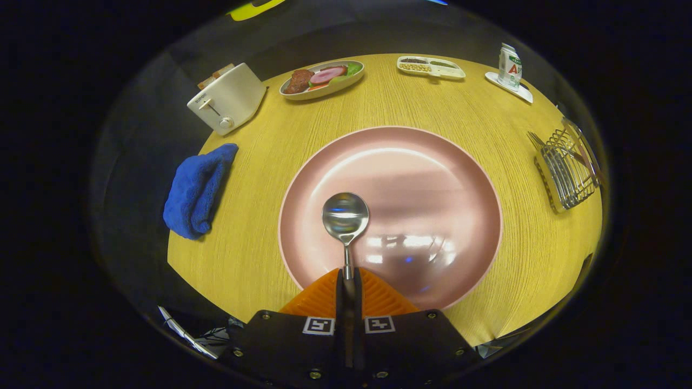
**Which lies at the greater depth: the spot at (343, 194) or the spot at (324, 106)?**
My answer is the spot at (324, 106).

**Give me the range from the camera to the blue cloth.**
Estimated at 7.4in.

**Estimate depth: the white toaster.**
Roughly 8.8in.

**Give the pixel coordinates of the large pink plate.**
(433, 161)

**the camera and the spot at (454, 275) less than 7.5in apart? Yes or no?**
Yes

